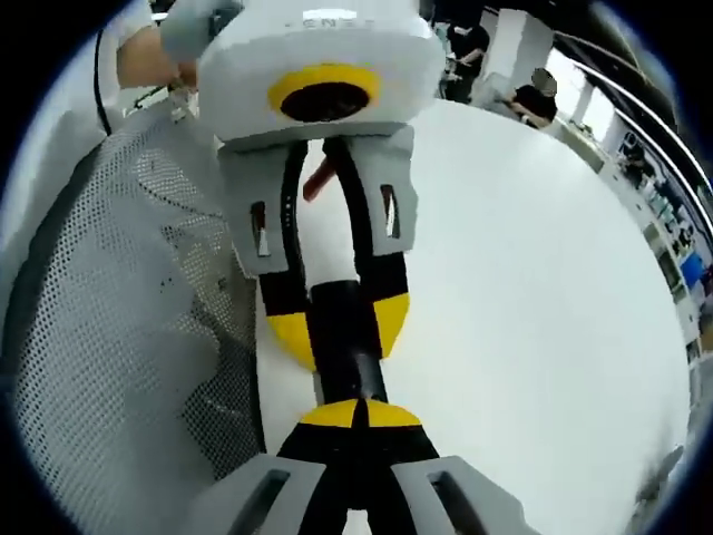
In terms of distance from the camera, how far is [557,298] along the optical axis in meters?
0.184

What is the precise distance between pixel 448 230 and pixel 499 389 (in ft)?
0.509

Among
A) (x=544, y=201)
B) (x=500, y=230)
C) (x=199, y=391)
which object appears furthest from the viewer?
(x=544, y=201)

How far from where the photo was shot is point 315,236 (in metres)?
0.204

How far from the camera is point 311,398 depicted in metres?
0.138

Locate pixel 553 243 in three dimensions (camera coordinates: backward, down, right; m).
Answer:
(-0.226, -0.056, 0.255)

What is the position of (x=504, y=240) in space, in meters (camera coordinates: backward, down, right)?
(-0.218, -0.050, 0.160)

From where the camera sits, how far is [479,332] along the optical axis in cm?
16.5

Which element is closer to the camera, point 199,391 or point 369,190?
point 369,190

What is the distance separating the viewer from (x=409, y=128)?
93 millimetres

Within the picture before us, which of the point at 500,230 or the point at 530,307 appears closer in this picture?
the point at 530,307

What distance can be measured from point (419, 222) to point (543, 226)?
19.5 centimetres

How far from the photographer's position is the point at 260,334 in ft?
0.515

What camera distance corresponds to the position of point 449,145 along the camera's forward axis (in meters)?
0.327

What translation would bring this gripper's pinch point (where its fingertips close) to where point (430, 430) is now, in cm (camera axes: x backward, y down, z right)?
(-0.1, 4.0, 3.7)

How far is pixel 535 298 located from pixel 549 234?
129 millimetres

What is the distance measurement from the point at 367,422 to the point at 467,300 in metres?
0.136

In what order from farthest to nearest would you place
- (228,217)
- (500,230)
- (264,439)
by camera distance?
(500,230) → (264,439) → (228,217)

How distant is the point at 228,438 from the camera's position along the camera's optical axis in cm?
13.8

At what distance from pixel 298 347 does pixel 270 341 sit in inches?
1.55

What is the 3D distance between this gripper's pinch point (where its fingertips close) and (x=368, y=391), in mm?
10

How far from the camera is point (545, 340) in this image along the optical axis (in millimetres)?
161

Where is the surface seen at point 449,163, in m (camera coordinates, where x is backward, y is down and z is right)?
(-0.291, -0.179, 0.133)

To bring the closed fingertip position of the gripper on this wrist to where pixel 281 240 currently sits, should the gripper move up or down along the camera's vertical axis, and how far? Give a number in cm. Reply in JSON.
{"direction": "up", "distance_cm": 7.7}

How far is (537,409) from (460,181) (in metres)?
0.277

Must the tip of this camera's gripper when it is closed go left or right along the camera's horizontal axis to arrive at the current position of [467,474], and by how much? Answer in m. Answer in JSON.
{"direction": "right", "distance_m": 0.019}
